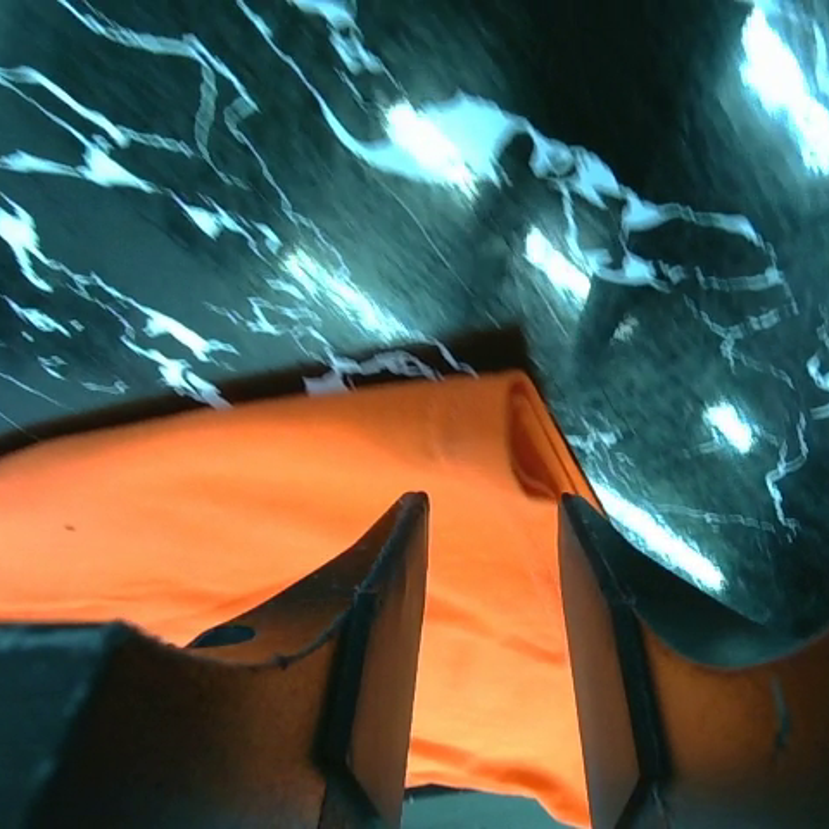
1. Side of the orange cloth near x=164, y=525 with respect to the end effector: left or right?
Left, judging by the image.
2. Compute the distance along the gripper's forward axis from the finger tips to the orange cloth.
0.035m from the fingertips.
